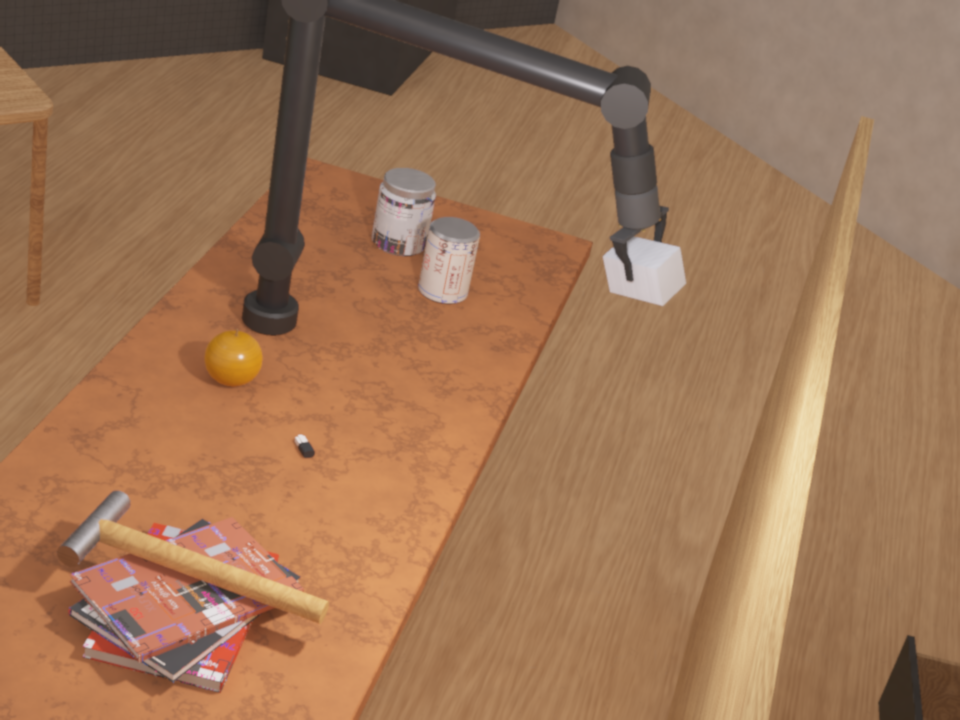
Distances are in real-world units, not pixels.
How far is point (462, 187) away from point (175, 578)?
264.0 centimetres

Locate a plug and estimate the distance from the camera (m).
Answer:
(305,447), 1.991 m

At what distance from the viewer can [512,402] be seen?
2.188 m

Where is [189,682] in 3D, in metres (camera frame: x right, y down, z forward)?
(-0.295, 0.327, 1.638)

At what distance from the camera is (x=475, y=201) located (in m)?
4.192

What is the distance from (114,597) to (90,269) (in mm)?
2004

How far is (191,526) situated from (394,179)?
0.798 meters

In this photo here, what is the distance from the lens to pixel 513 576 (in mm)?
2942

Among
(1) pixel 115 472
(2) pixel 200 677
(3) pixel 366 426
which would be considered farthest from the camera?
(3) pixel 366 426

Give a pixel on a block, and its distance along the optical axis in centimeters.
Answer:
(648, 271), 206.9 centimeters

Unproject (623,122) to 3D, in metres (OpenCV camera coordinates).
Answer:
(0.176, -0.291, 1.975)

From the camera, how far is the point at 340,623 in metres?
1.755

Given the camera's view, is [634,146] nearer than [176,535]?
No

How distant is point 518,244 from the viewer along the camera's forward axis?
2.572 m

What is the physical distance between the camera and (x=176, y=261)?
3662mm

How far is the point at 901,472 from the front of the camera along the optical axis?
347.5 centimetres

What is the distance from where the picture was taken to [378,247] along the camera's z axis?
247.5cm

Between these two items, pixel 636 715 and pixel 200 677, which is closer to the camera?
pixel 200 677

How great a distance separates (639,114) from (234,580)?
74.8 centimetres
